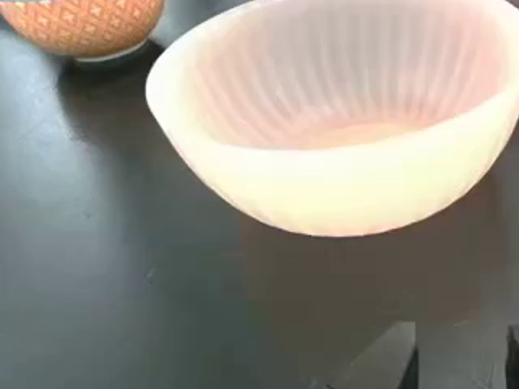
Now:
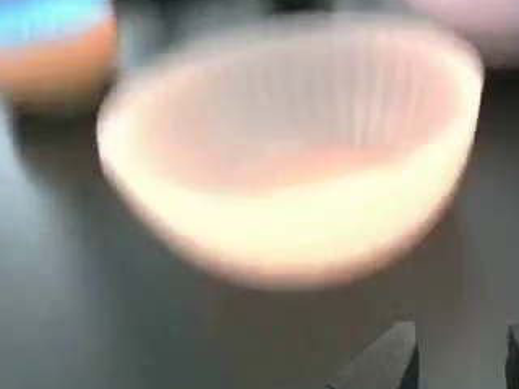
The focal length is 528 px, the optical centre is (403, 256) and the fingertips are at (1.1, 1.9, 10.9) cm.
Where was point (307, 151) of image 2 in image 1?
[355, 112]
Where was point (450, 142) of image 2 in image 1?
[499, 107]
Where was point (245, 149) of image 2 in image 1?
[294, 107]
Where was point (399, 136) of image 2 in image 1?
[446, 100]
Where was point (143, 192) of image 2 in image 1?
[188, 149]
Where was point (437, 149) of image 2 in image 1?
[485, 114]
